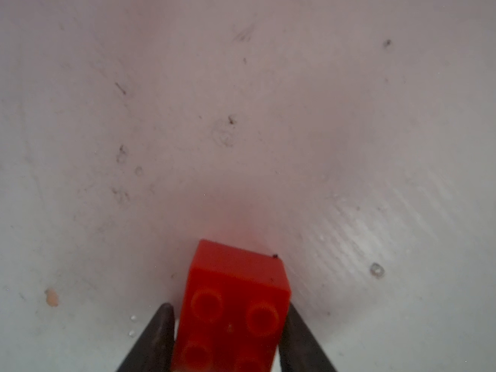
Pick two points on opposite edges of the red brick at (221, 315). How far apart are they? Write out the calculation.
Real size ≈ 3.3 cm
Opposite edges: (182, 306), (282, 330)
Size in the image = √((282 - 182)² + (330 - 306)²) = 103 px
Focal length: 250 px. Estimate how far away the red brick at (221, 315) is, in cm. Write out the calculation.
Depth = focal length × real size / size in the image = 250 × 3.3 / 103 = 8.0 cm
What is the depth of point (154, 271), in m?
0.10
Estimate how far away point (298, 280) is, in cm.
9.8
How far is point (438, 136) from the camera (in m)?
0.09
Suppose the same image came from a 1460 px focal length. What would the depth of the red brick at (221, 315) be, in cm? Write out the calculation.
Depth = focal length × real size / size in the image = 1460 × 3.3 / 103 = 46.8 cm
